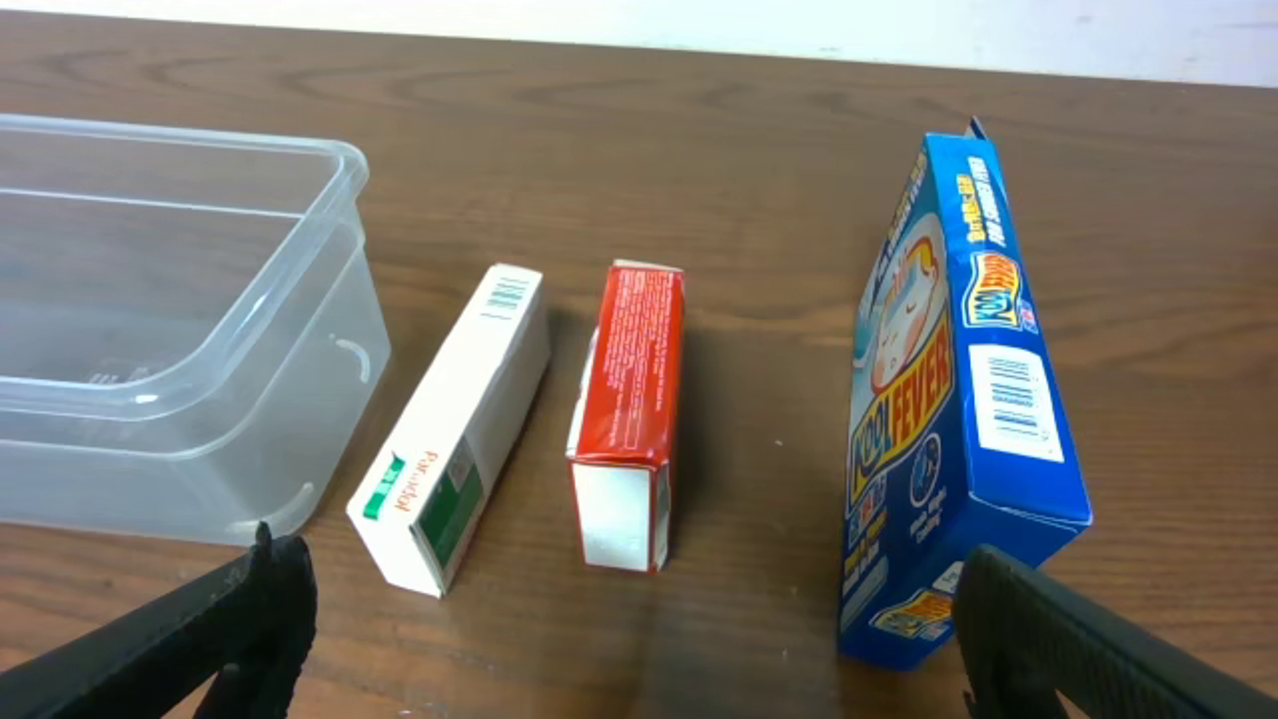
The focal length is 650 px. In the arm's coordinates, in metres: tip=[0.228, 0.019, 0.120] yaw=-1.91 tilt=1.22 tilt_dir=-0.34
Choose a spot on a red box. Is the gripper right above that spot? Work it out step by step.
Red box: at (630, 408)
Going straight down, the gripper lands: below the image
Error right in the image ≈ -0.002 m
Error up in the image ≈ 0.085 m
Image right, in the arm's axes = (cos(yaw), sin(yaw)) = (cos(-1.91), sin(-1.91)) = (-0.333, -0.943)
Image up, in the arm's axes = (-sin(yaw), cos(yaw)) = (0.943, -0.333)
Move = error right × image right + error up × image up = -0.002 × (-0.333, -0.943) + 0.085 × (0.943, -0.333) = (0.081, -0.026) m
Goal = tip + move = (0.228, 0.019) + (0.081, -0.026) = (0.309, -0.007) m
Distance to move = √(0.081² + (-0.026)²) = 0.085 m
Lined up (within 0.02 m)? 0.085 ≥ 0.02, so no
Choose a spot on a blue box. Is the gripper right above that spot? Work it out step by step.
Blue box: at (959, 400)
Going straight down, the gripper lands: below the image
Error right in the image ≈ 0.078 m
Error up in the image ≈ 0.061 m
Image right, in the arm's axes = (cos(yaw), sin(yaw)) = (cos(-1.91), sin(-1.91)) = (-0.333, -0.943)
Image up, in the arm's axes = (-sin(yaw), cos(yaw)) = (0.943, -0.333)
Move = error right × image right + error up × image up = 0.078 × (-0.333, -0.943) + 0.061 × (0.943, -0.333) = (0.032, -0.094) m
Goal = tip + move = (0.228, 0.019) + (0.032, -0.094) = (0.260, -0.075) m
Distance to move = √(0.032² + (-0.094)²) = 0.099 m
Lined up (within 0.02 m)? 0.099 ≥ 0.02, so no
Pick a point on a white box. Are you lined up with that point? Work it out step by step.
White box: at (458, 428)
Going straight down, the gripper lands: below the image
Error right in the image ≈ -0.059 m
Error up in the image ≈ 0.092 m
Image right, in the arm's axes = (cos(yaw), sin(yaw)) = (cos(-1.91), sin(-1.91)) = (-0.333, -0.943)
Image up, in the arm's axes = (-sin(yaw), cos(yaw)) = (0.943, -0.333)
Move = error right × image right + error up × image up = -0.059 × (-0.333, -0.943) + 0.092 × (0.943, -0.333) = (0.106, 0.025) m
Goal = tip + move = (0.228, 0.019) + (0.106, 0.025) = (0.334, 0.044) m
Distance to move = √(0.106² + 0.025²) = 0.109 m
Lined up (within 0.02 m)? 0.109 ≥ 0.02, so no
